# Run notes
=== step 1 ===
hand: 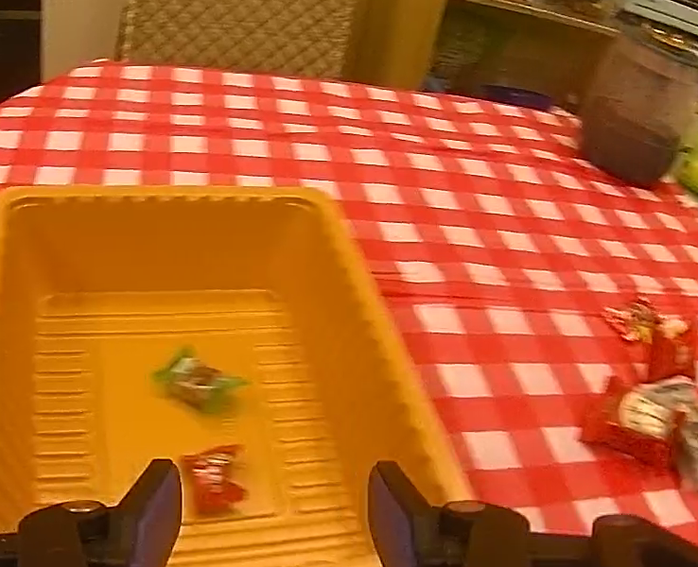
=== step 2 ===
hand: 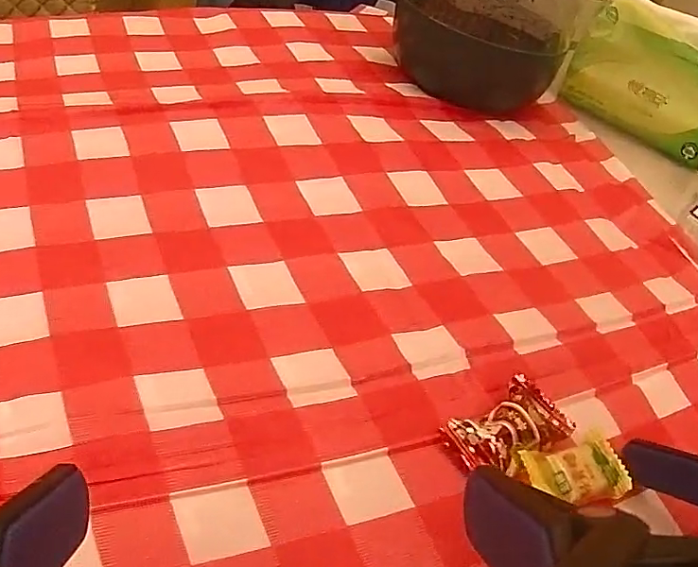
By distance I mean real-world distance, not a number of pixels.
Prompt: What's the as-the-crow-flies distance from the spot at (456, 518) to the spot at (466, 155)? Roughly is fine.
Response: 26cm

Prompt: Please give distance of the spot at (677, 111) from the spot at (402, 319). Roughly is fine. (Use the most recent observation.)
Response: 35cm

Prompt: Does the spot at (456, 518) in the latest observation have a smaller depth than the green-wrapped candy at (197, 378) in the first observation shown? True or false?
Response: True

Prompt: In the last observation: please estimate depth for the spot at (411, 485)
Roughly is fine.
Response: 25cm

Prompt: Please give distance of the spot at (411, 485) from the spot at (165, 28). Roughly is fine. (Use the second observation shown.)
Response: 39cm

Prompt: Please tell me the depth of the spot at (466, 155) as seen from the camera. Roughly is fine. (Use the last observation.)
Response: 44cm

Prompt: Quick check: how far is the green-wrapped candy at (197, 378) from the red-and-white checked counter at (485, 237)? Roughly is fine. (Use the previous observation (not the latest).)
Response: 31cm

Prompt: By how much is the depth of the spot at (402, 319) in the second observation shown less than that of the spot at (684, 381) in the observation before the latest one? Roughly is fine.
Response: 15cm

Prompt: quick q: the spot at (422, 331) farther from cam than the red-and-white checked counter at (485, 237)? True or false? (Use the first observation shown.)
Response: False

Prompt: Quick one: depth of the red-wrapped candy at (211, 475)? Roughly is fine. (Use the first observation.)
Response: 33cm

